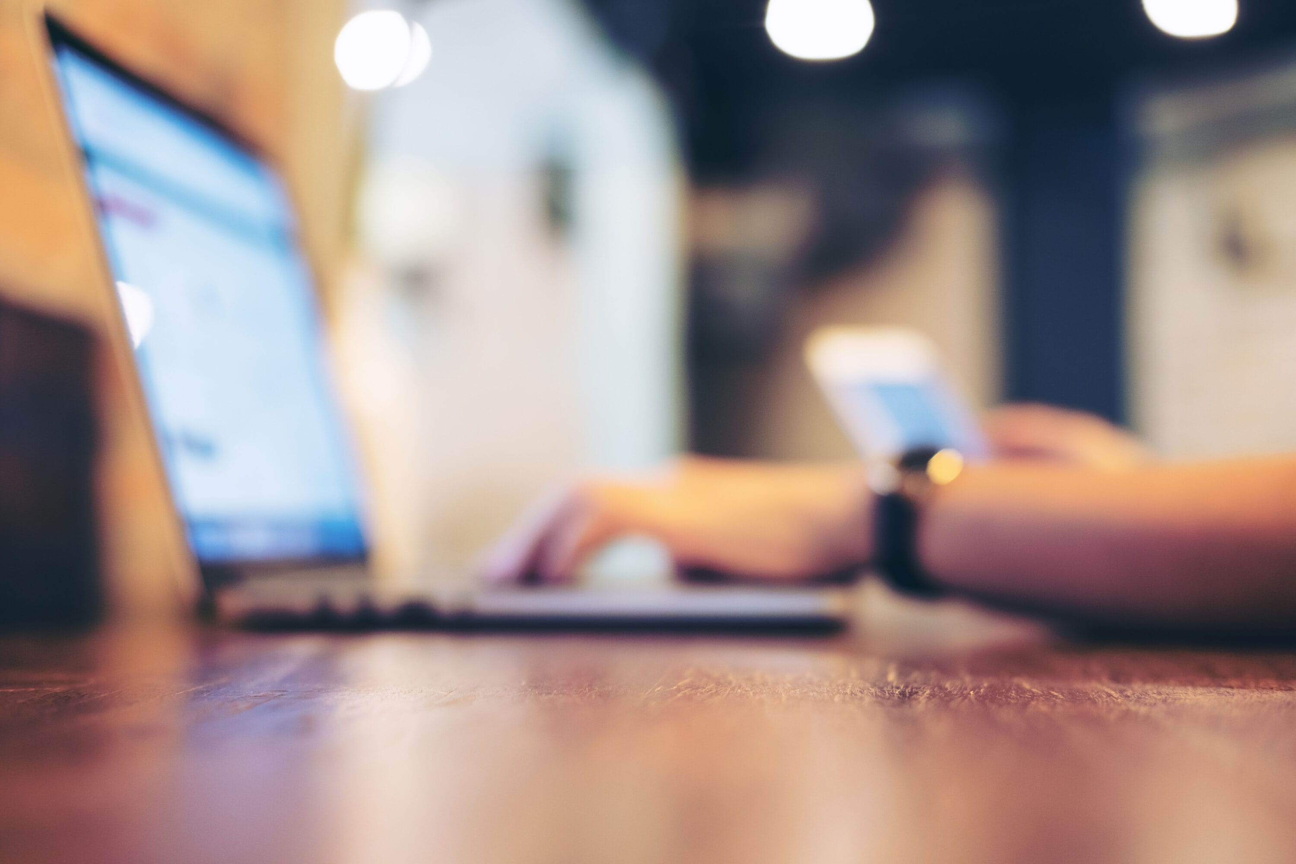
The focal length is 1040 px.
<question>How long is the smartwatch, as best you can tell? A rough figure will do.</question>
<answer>roughly 6 centimeters</answer>
